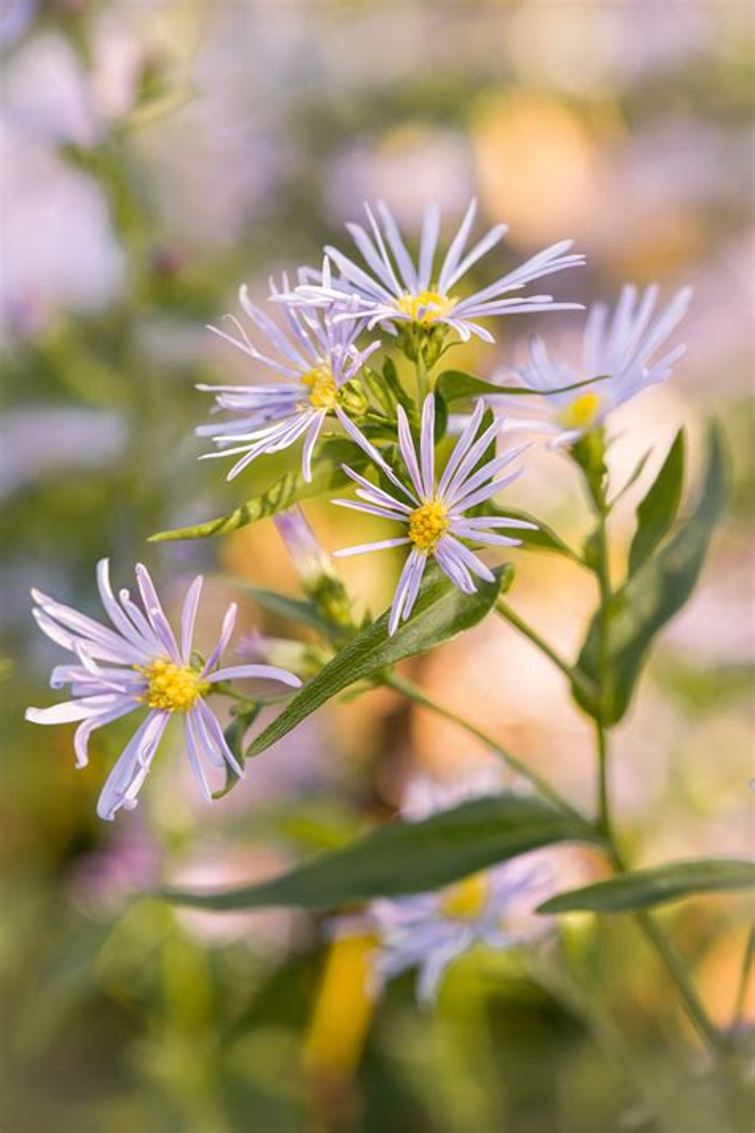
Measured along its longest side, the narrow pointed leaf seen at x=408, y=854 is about 5.1 centimetres.
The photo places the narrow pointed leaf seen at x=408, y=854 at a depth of 24.2 centimetres.
